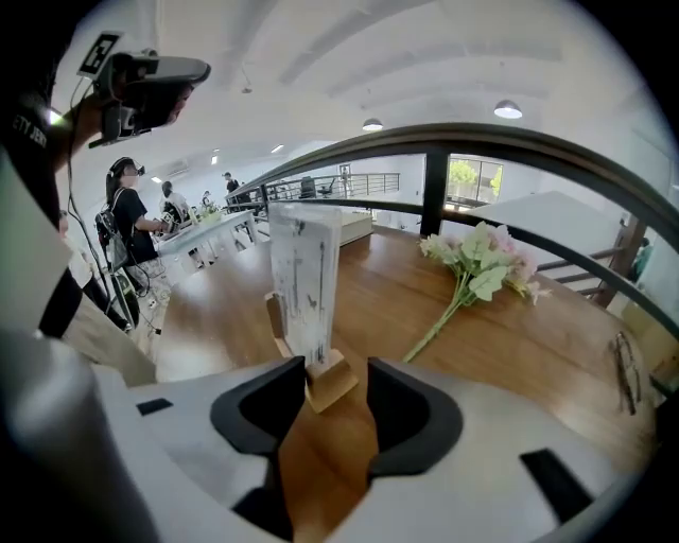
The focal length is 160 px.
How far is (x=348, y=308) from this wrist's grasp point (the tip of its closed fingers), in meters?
0.101

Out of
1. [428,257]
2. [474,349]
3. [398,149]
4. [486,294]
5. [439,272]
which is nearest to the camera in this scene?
[474,349]

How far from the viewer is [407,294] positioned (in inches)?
8.37

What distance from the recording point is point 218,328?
194 mm

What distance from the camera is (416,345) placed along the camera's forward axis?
147 mm

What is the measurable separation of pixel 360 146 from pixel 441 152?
26.5 cm

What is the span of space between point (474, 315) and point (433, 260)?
14.5 cm

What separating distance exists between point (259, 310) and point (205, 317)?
0.336 ft

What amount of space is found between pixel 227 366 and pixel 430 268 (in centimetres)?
32.6

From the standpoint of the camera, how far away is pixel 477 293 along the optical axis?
156 millimetres

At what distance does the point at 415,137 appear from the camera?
0.315 meters

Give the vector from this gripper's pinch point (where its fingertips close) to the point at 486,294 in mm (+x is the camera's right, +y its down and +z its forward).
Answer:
(183, -33, 45)

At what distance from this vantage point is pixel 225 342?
0.570ft

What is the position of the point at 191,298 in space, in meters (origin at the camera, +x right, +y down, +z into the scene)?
(-0.308, 0.043, 0.263)

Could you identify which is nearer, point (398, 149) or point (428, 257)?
point (428, 257)

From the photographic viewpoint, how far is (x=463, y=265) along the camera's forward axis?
0.206 m

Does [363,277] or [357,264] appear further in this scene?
[357,264]

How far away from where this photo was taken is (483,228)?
7.52 inches

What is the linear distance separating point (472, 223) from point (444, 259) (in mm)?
216

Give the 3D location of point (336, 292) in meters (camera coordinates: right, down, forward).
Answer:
(-0.004, 0.021, 0.235)

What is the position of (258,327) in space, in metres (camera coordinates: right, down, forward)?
(-0.107, 0.065, 0.194)

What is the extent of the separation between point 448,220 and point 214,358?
57.1cm

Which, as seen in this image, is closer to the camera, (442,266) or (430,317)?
(430,317)

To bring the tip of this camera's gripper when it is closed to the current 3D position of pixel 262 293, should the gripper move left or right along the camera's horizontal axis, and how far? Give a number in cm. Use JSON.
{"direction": "left", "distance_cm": 12.3}

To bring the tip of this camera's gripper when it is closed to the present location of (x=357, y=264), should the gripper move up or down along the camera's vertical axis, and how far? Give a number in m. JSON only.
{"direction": "up", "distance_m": 0.078}

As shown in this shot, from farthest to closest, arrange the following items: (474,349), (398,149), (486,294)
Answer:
(398,149) → (486,294) → (474,349)

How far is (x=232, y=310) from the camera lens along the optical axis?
22.5cm
